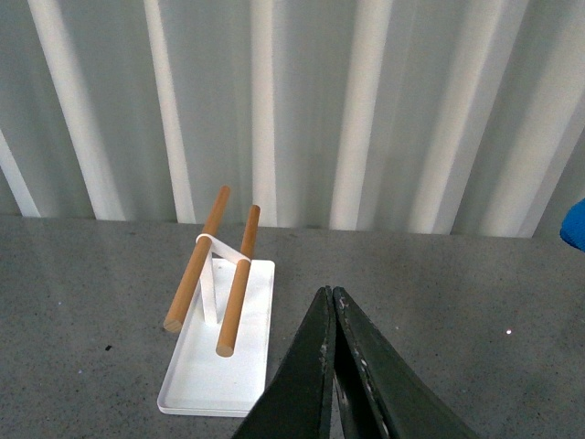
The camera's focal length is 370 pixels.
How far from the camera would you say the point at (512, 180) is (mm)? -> ~648 mm.
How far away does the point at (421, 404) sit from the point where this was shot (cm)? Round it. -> ~6 cm.
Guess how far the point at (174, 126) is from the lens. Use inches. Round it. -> ~23 in.
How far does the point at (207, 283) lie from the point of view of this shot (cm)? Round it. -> ~43 cm.
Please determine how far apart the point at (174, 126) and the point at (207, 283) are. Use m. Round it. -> ~0.28 m.
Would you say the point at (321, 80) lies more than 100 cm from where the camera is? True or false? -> False.
